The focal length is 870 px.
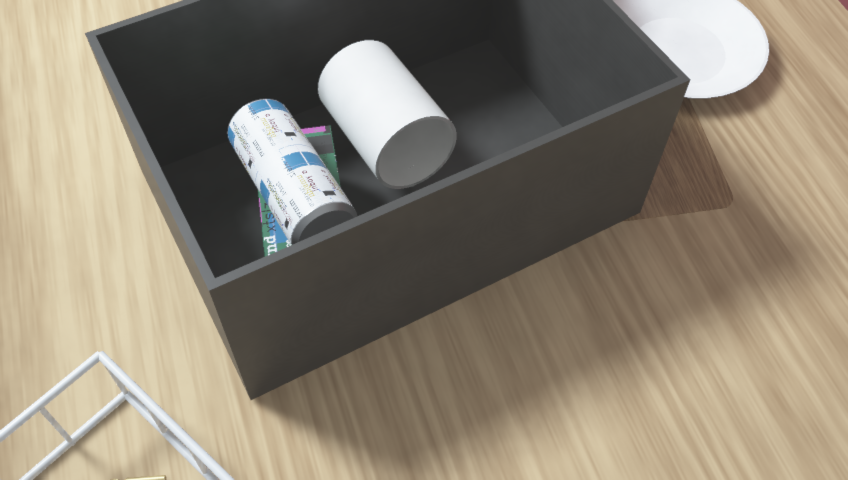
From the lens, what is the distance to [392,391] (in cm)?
68.6

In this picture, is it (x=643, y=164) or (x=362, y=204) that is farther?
(x=362, y=204)

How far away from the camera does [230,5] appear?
70.4 centimetres

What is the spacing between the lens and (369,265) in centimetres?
61.3

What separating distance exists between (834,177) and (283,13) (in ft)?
1.731

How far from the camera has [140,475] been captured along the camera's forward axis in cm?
64.6

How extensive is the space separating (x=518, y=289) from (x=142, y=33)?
1.213ft

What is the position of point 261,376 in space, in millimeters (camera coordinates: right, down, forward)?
(-123, 104, 658)

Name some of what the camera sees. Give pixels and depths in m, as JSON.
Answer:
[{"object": "mug", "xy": [383, 110], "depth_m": 0.696}]

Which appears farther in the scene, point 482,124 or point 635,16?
point 635,16

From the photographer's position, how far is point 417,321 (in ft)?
2.365

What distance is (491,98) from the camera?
2.811ft

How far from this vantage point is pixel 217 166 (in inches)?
31.67

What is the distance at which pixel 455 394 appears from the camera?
0.685 meters

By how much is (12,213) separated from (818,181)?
2.425ft

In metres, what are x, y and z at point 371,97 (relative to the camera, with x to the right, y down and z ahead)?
(-0.043, -0.116, 0.706)

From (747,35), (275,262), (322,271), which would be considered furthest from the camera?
(747,35)

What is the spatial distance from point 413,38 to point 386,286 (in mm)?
302
